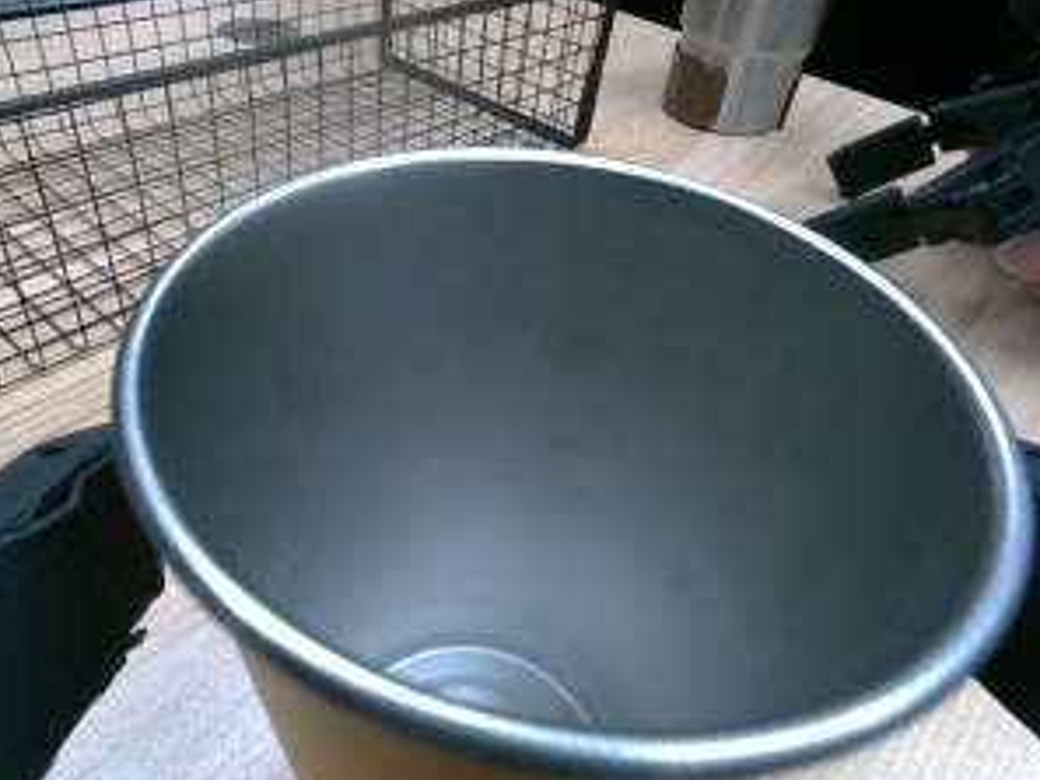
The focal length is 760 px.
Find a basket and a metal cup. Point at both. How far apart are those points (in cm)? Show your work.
Basket: pixel (68, 106), depth ≈ 18.5 cm
Metal cup: pixel (754, 22), depth ≈ 36.6 cm
Difference across the image ≈ 26.5 cm
Depth difference = 36.6 − 18.5 = 18.1 cm
Straight-line distance = √(difference across the image² + depth difference²) = √(26.5² + 18.1²) = 32.1 cm
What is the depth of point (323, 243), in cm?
9.8
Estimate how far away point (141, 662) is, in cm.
16.5
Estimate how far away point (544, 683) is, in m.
0.14
